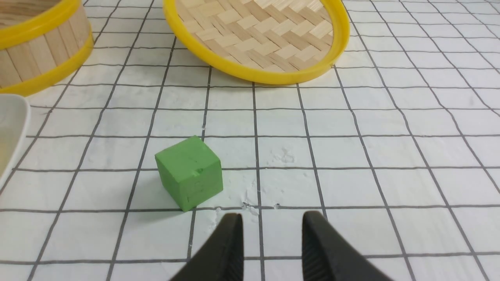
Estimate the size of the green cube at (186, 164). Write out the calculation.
Real span ≈ 4.7 cm
Endpoints: (174, 144), (207, 199)
Span in the image = √((207 − 174)² + (199 − 144)²) = 64 px
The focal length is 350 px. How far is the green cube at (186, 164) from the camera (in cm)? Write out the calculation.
Distance from the camera = focal length × real span / span in the image = 350 × 4.7 / 64 = 25.7 cm
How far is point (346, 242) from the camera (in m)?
0.091
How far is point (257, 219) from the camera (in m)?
0.256
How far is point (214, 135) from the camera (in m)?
0.322
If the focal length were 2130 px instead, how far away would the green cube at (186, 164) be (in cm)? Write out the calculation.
Distance from the camera = focal length × real span / span in the image = 2130 × 4.7 / 64 = 156.4 cm
